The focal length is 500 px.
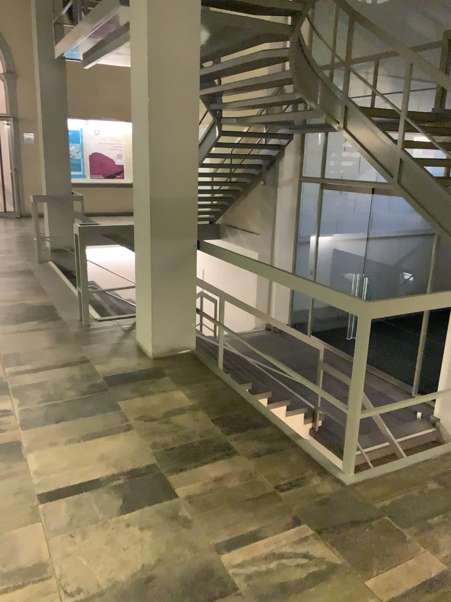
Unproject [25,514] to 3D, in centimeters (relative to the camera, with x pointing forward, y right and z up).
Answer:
(212, -84, -93)

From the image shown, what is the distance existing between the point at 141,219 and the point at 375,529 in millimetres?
2420

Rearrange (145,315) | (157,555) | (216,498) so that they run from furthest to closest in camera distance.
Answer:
(145,315) → (216,498) → (157,555)

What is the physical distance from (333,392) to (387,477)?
47 cm

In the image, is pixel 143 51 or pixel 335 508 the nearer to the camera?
pixel 335 508

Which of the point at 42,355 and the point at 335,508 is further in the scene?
the point at 42,355

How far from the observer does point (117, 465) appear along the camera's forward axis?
2475 millimetres

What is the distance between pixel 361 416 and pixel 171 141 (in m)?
2.20

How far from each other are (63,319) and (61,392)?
1482 mm

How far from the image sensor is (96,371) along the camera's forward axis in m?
3.56

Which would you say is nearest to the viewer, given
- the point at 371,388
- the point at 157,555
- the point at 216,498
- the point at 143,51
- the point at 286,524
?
the point at 157,555

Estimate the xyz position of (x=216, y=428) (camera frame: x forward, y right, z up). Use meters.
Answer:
(2.87, -0.05, -0.77)

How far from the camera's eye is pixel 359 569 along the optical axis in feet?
6.24

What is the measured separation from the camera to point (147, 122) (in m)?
3.36

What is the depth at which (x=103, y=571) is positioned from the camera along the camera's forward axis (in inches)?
73.2

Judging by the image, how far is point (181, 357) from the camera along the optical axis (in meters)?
3.88

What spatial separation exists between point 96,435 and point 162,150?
1.93 m

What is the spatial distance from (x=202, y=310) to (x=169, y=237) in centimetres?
63

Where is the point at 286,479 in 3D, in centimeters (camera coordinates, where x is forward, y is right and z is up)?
(241, 30, -89)

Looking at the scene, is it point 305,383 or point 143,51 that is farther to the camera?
point 143,51

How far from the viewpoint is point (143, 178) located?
346 cm

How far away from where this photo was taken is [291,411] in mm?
2807

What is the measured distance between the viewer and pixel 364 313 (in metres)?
2.32
